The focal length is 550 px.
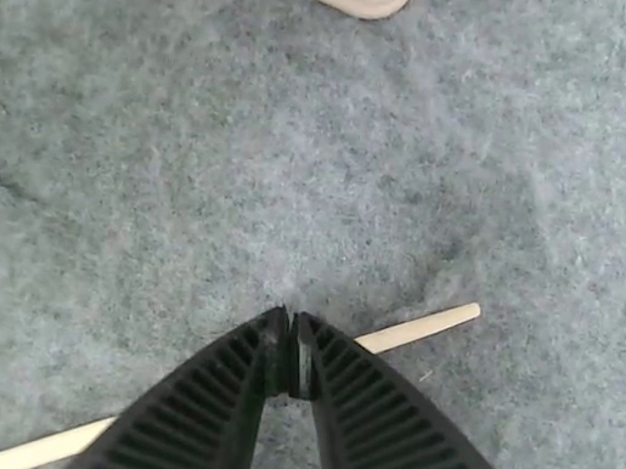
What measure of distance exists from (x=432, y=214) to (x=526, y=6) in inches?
3.45

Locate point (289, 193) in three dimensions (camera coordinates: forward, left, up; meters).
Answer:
(0.161, 0.007, 0.012)

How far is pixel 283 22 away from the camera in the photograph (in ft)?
0.561

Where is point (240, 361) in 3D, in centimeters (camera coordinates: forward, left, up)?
(11.2, 1.5, -2.6)

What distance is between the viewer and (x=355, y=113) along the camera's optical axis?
171 mm

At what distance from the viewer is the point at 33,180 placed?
144 millimetres

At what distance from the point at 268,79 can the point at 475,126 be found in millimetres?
69

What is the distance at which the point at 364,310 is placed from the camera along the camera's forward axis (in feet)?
0.523

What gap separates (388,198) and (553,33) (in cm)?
9.1

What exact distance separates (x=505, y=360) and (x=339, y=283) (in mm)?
56

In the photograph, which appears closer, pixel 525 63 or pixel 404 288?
pixel 404 288

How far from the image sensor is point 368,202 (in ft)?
0.546

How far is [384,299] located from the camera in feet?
0.530

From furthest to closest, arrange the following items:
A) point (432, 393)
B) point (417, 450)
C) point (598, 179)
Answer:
point (598, 179) > point (432, 393) > point (417, 450)

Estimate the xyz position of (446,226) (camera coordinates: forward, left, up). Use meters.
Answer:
(0.171, -0.041, 0.002)

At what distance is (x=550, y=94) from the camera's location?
19.1 centimetres

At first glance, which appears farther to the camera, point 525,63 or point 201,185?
point 525,63

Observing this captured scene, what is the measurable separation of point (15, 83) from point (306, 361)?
0.107 meters

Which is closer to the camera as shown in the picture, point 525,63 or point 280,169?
point 280,169

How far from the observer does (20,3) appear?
152mm

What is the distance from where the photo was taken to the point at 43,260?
14.1 centimetres

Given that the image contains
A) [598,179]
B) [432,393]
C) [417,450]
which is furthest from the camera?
[598,179]

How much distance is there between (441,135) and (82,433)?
133 mm
